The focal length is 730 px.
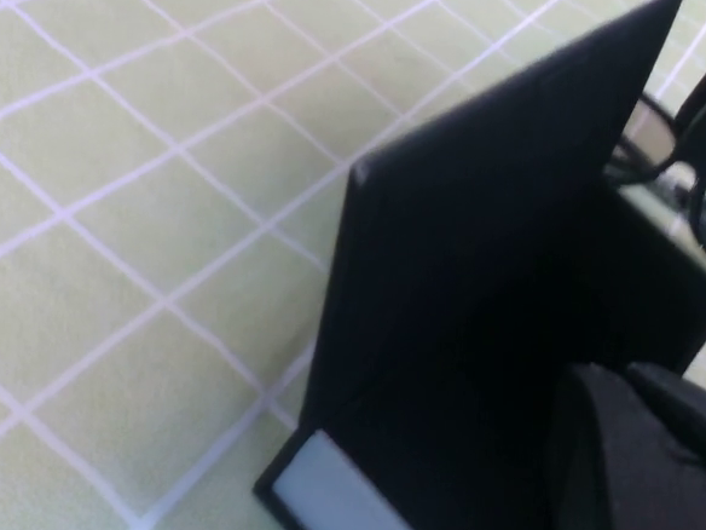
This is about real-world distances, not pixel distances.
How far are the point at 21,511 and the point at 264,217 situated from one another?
0.375ft

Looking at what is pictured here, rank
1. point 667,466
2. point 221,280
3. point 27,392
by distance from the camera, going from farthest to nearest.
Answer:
point 221,280 > point 27,392 > point 667,466

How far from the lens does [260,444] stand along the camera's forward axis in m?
0.191

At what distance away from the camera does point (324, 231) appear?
0.807ft

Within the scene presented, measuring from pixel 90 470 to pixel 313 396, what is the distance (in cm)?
5.5

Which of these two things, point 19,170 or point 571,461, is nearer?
point 571,461

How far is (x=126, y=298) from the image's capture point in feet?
0.658

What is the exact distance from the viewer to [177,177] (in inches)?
9.23

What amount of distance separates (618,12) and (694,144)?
19.2 centimetres

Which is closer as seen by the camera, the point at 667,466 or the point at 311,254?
the point at 667,466

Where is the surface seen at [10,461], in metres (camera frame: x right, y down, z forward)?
(-0.077, 0.044, 0.165)

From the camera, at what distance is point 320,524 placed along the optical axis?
174mm

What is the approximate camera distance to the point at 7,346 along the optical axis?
180 mm

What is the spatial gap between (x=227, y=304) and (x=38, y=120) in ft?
0.276

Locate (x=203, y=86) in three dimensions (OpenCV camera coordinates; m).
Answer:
(-0.054, -0.065, 0.265)

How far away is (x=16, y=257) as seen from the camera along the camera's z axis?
0.195 meters

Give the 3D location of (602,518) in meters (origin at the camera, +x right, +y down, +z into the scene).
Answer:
(0.024, 0.025, 0.073)

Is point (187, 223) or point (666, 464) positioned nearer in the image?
point (666, 464)

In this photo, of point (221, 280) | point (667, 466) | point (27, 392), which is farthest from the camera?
point (221, 280)

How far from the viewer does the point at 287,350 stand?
211mm

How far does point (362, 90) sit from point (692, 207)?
0.510ft

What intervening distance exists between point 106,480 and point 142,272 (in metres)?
0.061

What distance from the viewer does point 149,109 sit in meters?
0.247
